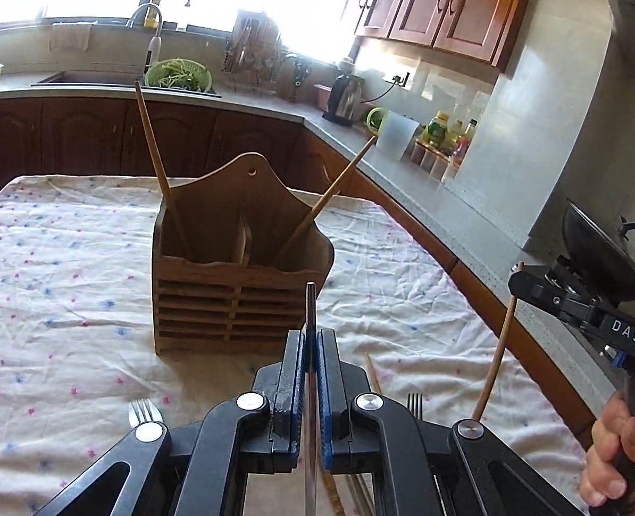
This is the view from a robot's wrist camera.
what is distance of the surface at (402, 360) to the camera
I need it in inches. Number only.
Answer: 15.1
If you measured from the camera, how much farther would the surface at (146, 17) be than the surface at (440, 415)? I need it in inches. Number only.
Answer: 30.9
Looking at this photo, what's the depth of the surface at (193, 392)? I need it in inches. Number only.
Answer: 10.3
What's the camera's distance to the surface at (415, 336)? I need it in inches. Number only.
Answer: 17.0
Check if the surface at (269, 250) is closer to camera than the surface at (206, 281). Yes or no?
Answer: No.
